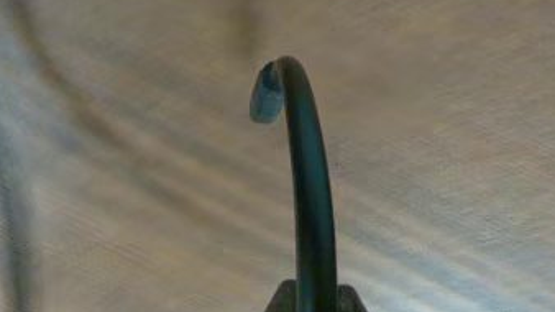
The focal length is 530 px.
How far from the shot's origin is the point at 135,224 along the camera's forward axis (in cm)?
21.6

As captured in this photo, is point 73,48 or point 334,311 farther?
point 73,48

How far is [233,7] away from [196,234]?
8.9 cm

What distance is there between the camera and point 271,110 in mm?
200

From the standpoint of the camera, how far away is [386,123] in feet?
0.673

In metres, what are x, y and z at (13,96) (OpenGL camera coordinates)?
(-0.102, 0.024, -0.214)

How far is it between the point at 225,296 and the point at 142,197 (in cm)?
5.1

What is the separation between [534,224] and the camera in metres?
0.205

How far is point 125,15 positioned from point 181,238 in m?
0.089

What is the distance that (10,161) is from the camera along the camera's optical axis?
21.7cm

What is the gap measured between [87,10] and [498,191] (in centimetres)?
17.5

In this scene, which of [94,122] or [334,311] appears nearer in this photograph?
[334,311]

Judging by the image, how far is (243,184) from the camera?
0.694 ft

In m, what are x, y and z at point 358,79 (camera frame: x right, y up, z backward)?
(0.032, 0.030, -0.204)

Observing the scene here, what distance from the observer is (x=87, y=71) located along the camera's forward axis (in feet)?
0.694

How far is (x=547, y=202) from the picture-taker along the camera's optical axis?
204 millimetres

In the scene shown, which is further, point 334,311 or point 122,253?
point 122,253

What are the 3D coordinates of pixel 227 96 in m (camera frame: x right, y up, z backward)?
(-0.019, 0.024, -0.209)

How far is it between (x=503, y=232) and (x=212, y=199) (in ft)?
0.377

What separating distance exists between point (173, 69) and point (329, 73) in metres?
0.061

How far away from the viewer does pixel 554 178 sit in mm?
203
